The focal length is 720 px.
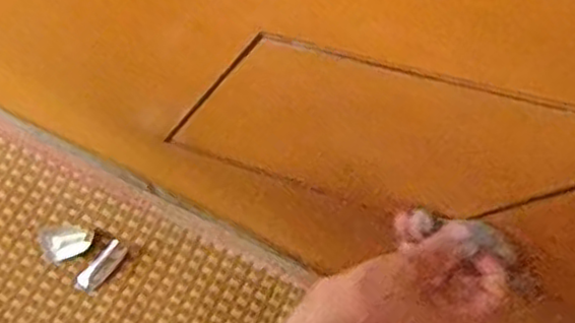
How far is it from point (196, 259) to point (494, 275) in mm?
316

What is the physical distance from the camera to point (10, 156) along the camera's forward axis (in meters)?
0.719

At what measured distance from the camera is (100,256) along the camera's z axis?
68.8cm

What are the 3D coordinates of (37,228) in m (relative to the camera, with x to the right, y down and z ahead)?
(-0.245, 0.065, 0.700)

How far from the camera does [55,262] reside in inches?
27.05

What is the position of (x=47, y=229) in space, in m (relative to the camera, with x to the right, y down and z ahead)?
(-0.234, 0.066, 0.699)

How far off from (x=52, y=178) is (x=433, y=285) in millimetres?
412

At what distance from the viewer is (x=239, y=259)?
2.285ft

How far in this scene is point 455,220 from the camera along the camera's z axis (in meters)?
0.478

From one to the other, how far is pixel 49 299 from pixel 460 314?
0.392 metres

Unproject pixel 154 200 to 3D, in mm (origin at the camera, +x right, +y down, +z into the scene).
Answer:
(-131, 39, 711)

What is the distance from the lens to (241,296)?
69.0 cm

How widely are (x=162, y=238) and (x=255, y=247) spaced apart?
9.2cm

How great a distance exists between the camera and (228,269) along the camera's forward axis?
2.275ft

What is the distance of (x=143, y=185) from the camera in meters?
0.713

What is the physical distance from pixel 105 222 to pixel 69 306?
0.087 m

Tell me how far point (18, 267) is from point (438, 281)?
1.352 feet

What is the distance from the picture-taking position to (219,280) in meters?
0.691
